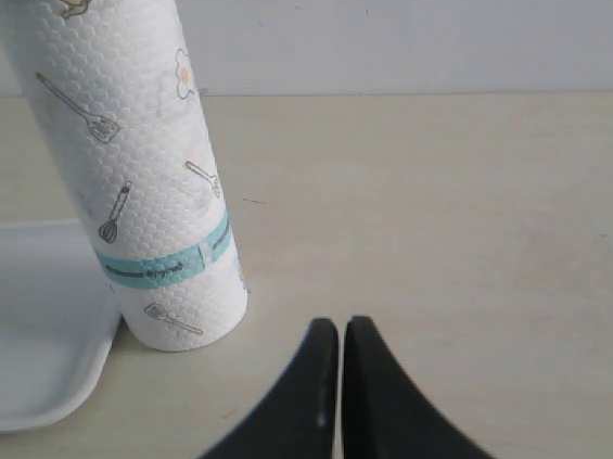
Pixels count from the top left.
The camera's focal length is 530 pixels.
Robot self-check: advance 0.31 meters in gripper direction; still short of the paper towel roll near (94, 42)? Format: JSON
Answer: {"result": false}
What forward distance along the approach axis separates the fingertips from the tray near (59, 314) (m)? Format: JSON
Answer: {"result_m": 0.227}
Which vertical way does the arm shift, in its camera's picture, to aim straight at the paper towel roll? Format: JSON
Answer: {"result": "up"}
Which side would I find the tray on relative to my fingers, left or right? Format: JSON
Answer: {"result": "left"}
